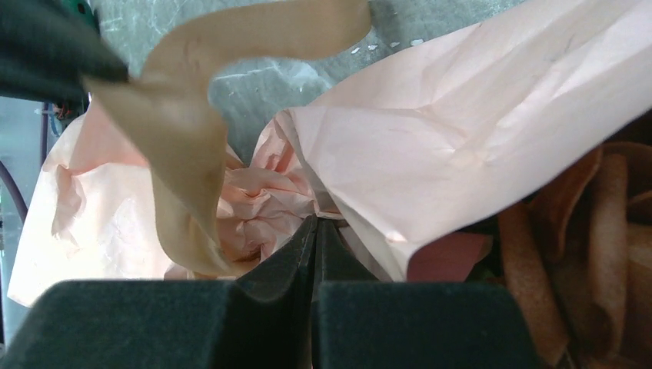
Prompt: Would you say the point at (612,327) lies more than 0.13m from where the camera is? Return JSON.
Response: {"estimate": false}

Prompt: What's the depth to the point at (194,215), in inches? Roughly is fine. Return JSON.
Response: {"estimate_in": 5}

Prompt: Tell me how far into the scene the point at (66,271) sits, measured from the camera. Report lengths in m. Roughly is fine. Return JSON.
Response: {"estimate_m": 0.19}

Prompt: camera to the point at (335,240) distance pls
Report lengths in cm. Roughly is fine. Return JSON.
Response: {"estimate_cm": 11}

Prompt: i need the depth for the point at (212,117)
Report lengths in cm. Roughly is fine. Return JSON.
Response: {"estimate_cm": 11}

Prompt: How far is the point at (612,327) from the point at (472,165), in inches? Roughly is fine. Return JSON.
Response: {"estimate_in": 2}

